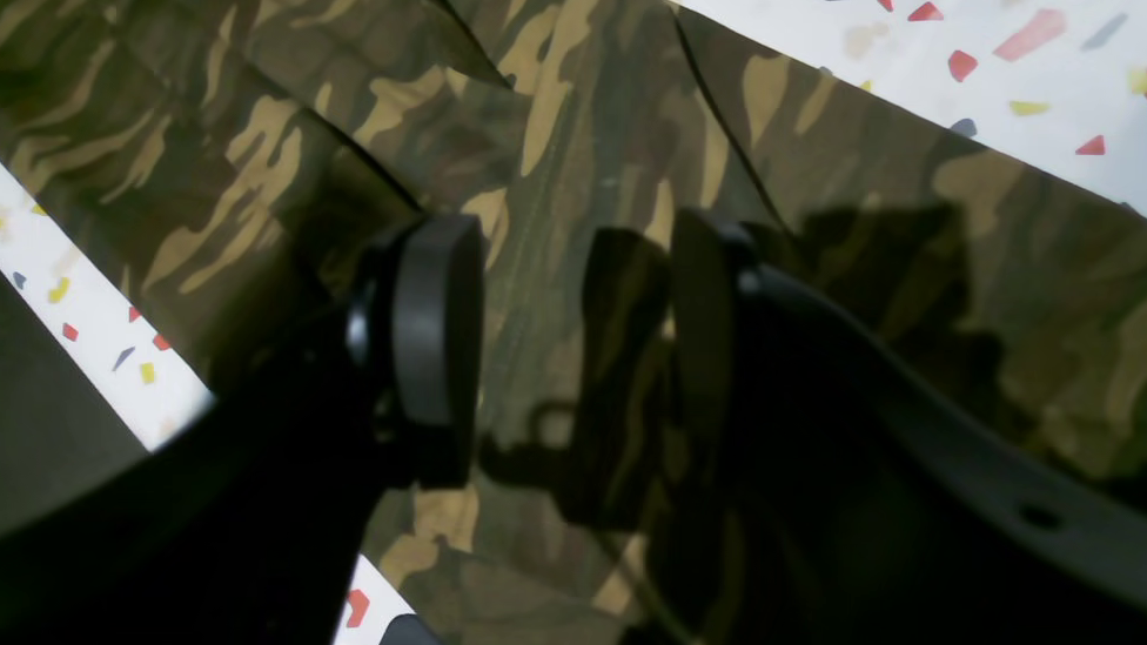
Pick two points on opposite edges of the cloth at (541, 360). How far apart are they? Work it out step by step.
Real size ≈ 23.0 cm
Opposite edges: (424, 618), (698, 15)
Apparent size = √((698 − 424)² + (618 − 15)²) = 662 px
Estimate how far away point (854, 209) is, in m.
0.207
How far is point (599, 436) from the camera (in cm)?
21.1
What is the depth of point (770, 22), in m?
0.240
